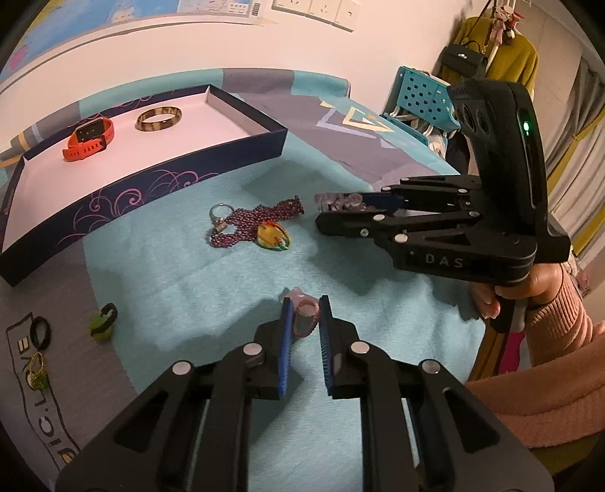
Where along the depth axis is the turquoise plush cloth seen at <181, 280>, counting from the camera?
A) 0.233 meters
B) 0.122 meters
B

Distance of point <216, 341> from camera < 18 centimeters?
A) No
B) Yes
B

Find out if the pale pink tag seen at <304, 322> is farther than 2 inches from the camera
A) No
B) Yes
B

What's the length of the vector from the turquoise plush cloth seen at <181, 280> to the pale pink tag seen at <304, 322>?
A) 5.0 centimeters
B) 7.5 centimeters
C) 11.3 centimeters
B

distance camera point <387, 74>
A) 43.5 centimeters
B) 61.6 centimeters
B

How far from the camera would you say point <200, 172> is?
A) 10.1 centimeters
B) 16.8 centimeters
B

